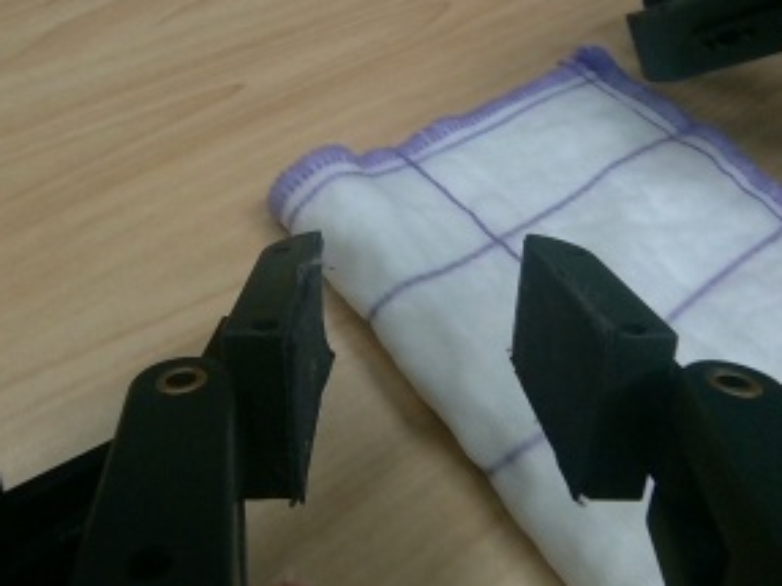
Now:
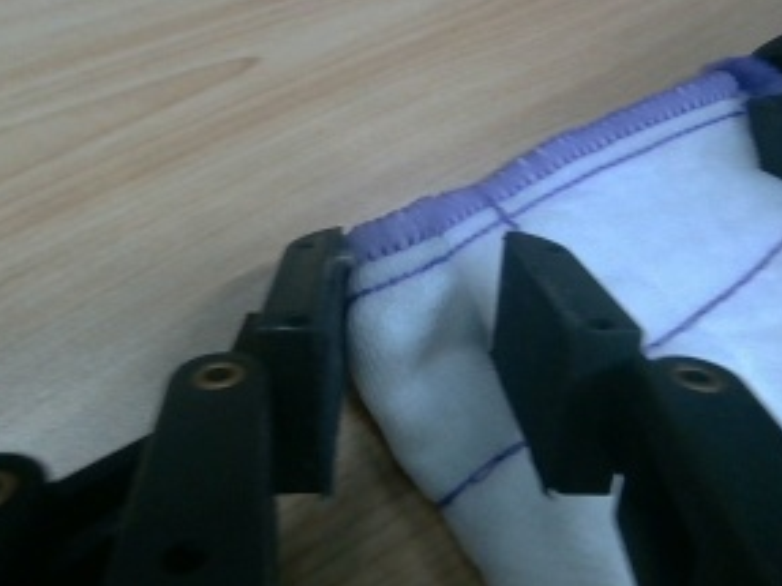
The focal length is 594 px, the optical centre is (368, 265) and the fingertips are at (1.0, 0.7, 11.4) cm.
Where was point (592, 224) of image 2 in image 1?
[469, 166]
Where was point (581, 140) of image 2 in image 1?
[465, 118]
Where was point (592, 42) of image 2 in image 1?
[484, 60]
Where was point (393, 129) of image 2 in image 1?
[338, 124]
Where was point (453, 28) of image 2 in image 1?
[382, 57]
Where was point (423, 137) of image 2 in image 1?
[359, 127]
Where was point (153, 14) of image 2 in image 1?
[170, 60]
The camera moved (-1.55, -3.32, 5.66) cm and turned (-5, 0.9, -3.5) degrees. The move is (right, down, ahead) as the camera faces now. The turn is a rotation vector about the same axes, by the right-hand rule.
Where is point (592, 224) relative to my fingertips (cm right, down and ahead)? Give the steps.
Match in image 1: (469, 166)
Lens distortion: small
With the camera's turn undone = (469, 166) rotated by (5, -0.9, 3.5) degrees = (469, 118)
Parallax in x = 469 - 592 = -123 px
Pixels from centre = 469 - 368 = 101 px
Depth = (focal length × move right - pixels from centre × move ahead) / parallax = (594 × (-1.55) - 101 × 5.66) / (-123) = (-920.7 - 571.66) / (-123) = -1492.36 / (-123) = 12.1 cm
Right of the camera = (x - centre x) × depth / focal length = (592 - 368) × 12.1 / 594 = 4.6 cm
Down from the camera = (y - centre y) × depth / focal length = (224 - 265) × 12.1 / 594 = -0.8 cm
Offset = (right, down, depth) - fingertips = (4.6, -0.8, 12.1) - (1.0, 0.7, 11.4) = (3.6, -1.5, 0.7) cm
Between the fingers? maybe
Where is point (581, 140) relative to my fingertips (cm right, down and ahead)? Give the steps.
Match in image 1: (465, 118)
Lens distortion: small
With the camera's turn undone = (465, 118) rotated by (5, -0.9, 3.5) degrees = (468, 68)
Parallax in x = 468 - 581 = -113 px
Pixels from centre = 468 - 368 = 100 px
Depth = (focal length × move right - pixels from centre × move ahead) / parallax = (594 × (-1.55) - 100 × 5.66) / (-113) = (-920.7 - 566) / (-113) = -1486.7 / (-113) = 13.2 cm
Right of the camera = (x - centre x) × depth / focal length = (581 - 368) × 13.2 / 594 = 4.7 cm
Down from the camera = (y - centre y) × depth / focal length = (140 - 265) × 13.2 / 594 = -2.8 cm
Offset = (right, down, depth) - fingertips = (4.7, -2.8, 13.2) - (1.0, 0.7, 11.4) = (3.7, -3.5, 1.8) cm
Between the fingers? no
